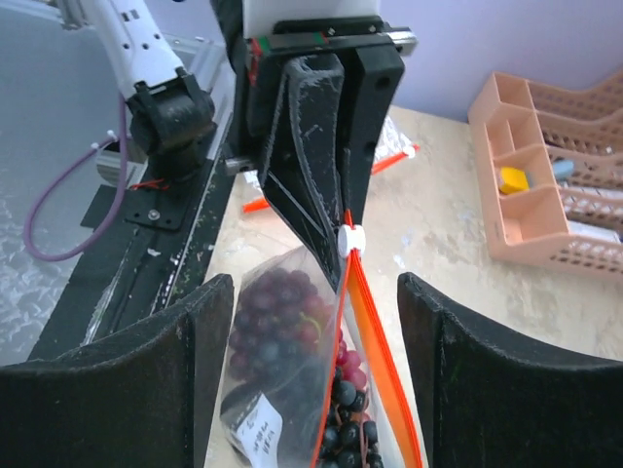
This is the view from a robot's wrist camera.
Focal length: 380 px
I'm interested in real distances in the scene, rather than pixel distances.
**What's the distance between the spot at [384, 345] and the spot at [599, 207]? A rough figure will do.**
~22 inches

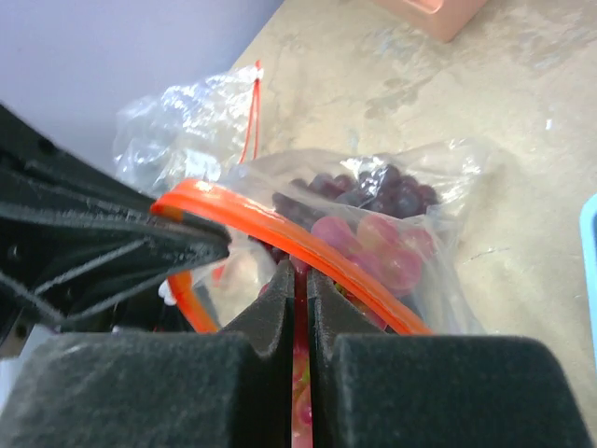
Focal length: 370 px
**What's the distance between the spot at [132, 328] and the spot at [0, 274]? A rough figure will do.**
~14 inches

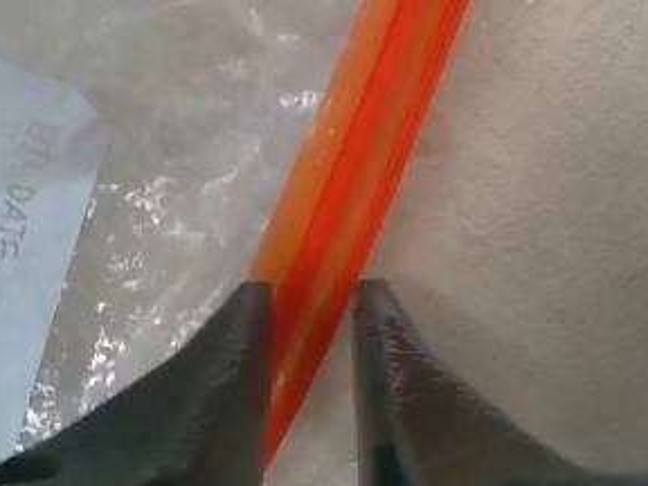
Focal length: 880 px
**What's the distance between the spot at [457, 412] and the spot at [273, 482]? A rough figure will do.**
~3 inches

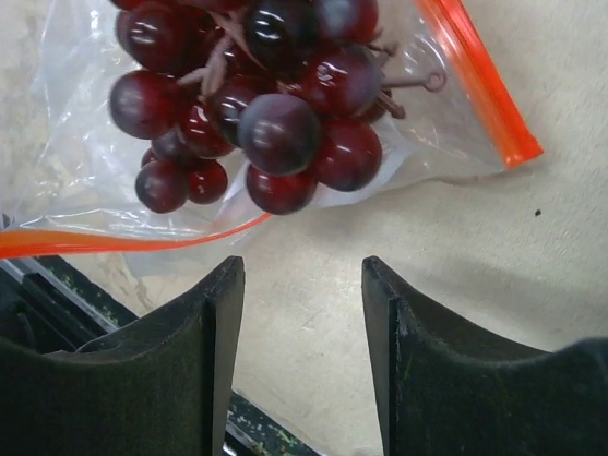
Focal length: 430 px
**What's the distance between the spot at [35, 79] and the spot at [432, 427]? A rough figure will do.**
~15 inches

